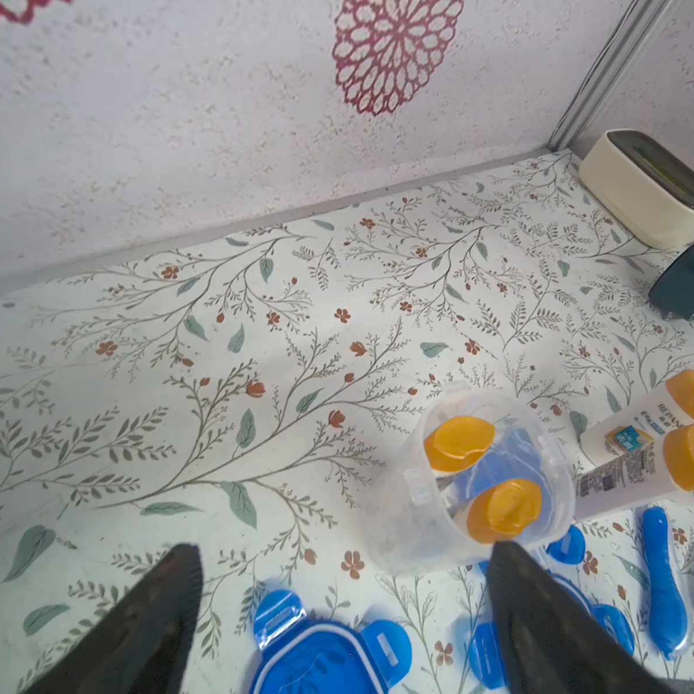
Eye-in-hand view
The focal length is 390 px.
Does the bottle @ (692,398) lie on the left-hand or right-hand side of the gripper?
Options: left | right
right
Specify the displacement of the fingertips to the blue lid @ (318,656), resolved along the gripper's left-right, up-down and forward-back axes.
Options: right 0.023 m, down 0.187 m, forward 0.072 m | right 0.023 m, up 0.187 m, forward 0.072 m | left 0.023 m, down 0.187 m, forward 0.072 m | left 0.023 m, up 0.187 m, forward 0.072 m
left 0.023 m, down 0.187 m, forward 0.072 m
Would the bottle @ (692,398) remain out ahead of the end effector after it moves 0.09 m forward?
Options: Yes | No
Yes
